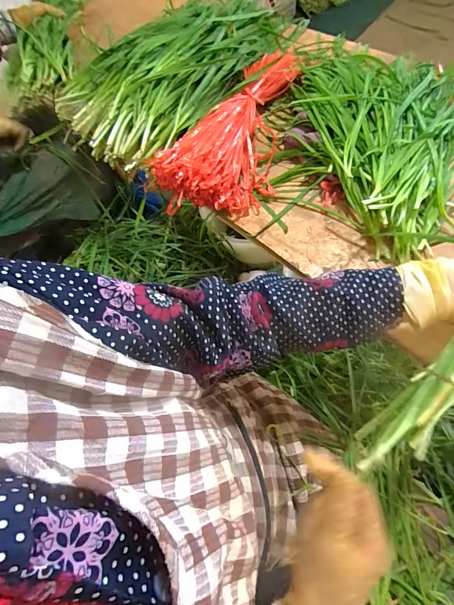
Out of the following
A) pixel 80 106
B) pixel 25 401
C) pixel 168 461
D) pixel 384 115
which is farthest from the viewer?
pixel 80 106

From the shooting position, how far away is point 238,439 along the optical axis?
0.394 m

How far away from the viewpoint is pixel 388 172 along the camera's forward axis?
0.419 metres

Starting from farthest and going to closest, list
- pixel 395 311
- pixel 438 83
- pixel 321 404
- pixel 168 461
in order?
pixel 321 404 > pixel 438 83 > pixel 395 311 > pixel 168 461

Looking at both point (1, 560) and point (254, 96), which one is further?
point (254, 96)

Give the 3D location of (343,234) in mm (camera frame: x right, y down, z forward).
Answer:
(167, -100, 469)

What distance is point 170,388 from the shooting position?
0.781ft

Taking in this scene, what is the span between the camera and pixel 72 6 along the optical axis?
2.723 ft

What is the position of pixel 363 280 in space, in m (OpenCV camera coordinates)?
(0.134, -0.023, 0.327)

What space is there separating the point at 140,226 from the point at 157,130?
450 mm

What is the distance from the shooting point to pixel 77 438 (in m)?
0.177

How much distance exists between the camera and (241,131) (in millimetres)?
506

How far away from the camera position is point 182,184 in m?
0.499

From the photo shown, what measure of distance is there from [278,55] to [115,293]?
57.8cm

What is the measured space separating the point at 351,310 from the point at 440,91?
47.2cm

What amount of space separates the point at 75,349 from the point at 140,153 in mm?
467

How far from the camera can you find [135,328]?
0.745 feet

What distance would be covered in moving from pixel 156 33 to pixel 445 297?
26.20 inches

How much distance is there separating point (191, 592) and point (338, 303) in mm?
242

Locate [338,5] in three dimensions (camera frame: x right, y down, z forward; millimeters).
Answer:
(622, -1650, 1708)

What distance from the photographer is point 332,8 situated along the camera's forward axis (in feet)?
5.626

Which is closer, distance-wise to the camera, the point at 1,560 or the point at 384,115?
the point at 1,560

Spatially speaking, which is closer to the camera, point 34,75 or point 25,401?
point 25,401
